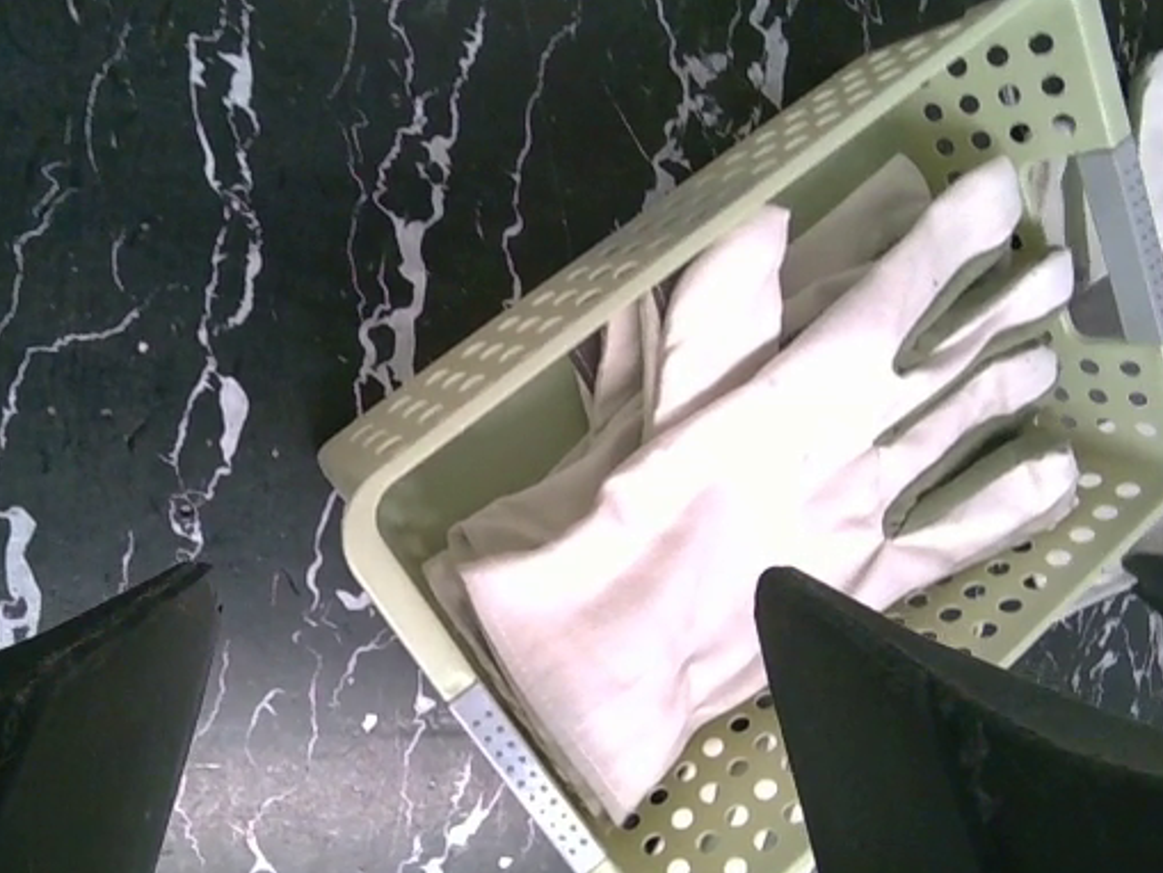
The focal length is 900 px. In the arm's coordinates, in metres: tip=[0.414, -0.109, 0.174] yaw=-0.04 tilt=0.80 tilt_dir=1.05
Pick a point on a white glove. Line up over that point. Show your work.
White glove: at (622, 629)
Where the gripper would land: (349, 496)
Offset right in the image ~ 0.106 m
Offset up in the image ~ -0.062 m
Image right, in the arm's axes = (cos(yaw), sin(yaw)) = (cos(-0.04), sin(-0.04)) = (0.999, -0.040)
Image up, in the arm's axes = (-sin(yaw), cos(yaw)) = (0.040, 0.999)
Move = offset right * image right + offset up * image up = 0.106 * (0.999, -0.040) + (-0.062) * (0.040, 0.999) = (0.103, -0.066) m
Target = tip + move = (0.414, -0.109) + (0.103, -0.066) = (0.517, -0.175) m
Length of the move = sqrt(0.103**2 + (-0.066)**2) = 0.122 m
Lined up to begin with (within 0.02 m)? 0.122 >= 0.02, so no
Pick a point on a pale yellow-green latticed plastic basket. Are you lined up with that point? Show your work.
Pale yellow-green latticed plastic basket: at (1017, 81)
Where the gripper would land: (349, 496)
Offset right in the image ~ 0.242 m
Offset up in the image ~ 0.125 m
Image right, in the arm's axes = (cos(yaw), sin(yaw)) = (cos(-0.04), sin(-0.04)) = (0.999, -0.040)
Image up, in the arm's axes = (-sin(yaw), cos(yaw)) = (0.040, 0.999)
Move = offset right * image right + offset up * image up = 0.242 * (0.999, -0.040) + 0.125 * (0.040, 0.999) = (0.247, 0.115) m
Target = tip + move = (0.414, -0.109) + (0.247, 0.115) = (0.661, 0.006) m
Length of the move = sqrt(0.247**2 + 0.115**2) = 0.272 m
Lined up (within 0.02 m)? 0.272 >= 0.02, so no
